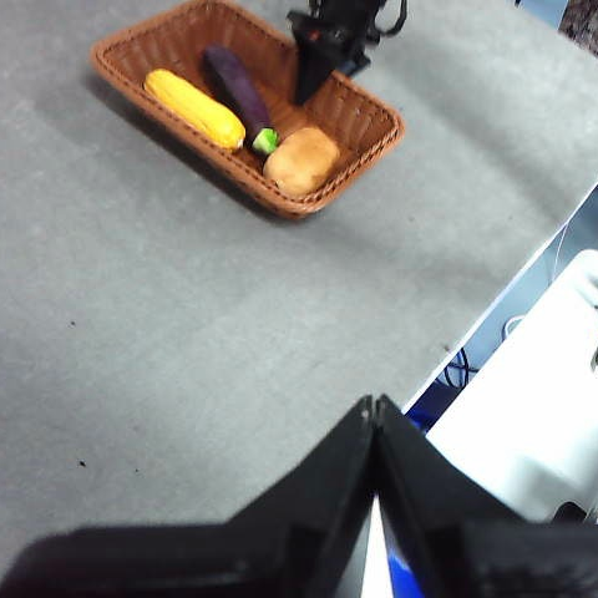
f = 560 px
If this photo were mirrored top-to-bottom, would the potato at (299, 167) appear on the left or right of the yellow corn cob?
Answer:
Right
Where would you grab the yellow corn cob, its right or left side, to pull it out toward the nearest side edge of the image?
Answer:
Left
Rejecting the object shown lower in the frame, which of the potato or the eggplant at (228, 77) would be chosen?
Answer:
The eggplant
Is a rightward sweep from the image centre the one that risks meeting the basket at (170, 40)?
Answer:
No
